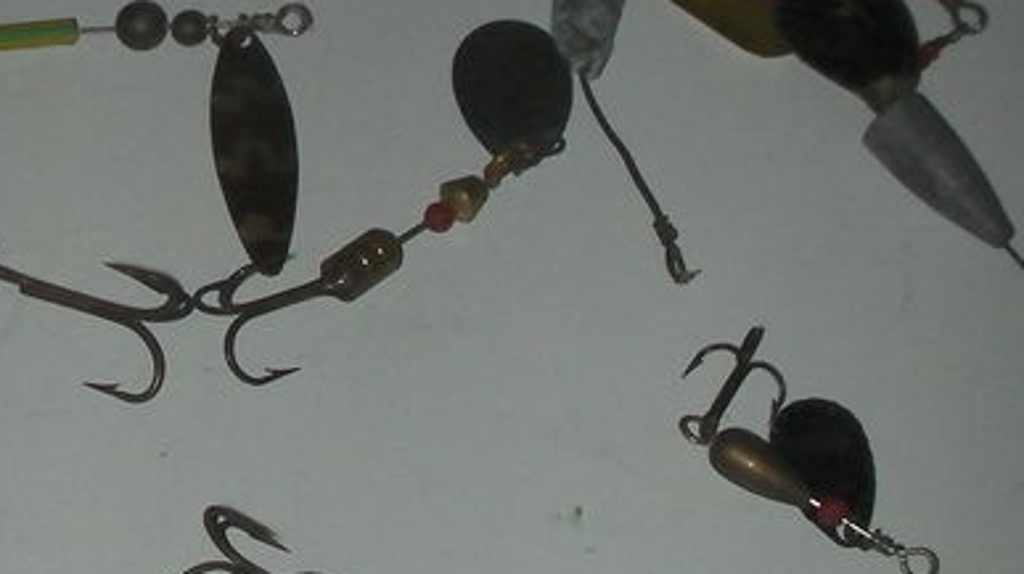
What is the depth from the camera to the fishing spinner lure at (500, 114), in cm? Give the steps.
Edge pixels: (559, 48), (232, 376)
True size across the line of sight ≈ 5.0 cm
Apparent size = sqrt((559 - 232)^2 + (376 - 48)^2) = 463 px
Focal length ≈ 2900 px
Depth = focal length * true size / apparent size = 2900 * 5.0 / 463 = 31.3 cm
